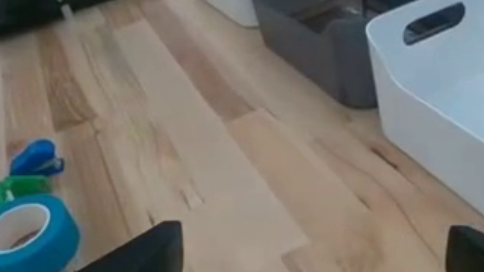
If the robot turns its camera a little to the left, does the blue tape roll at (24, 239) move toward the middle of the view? Yes.
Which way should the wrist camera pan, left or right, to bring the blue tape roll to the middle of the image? Left.
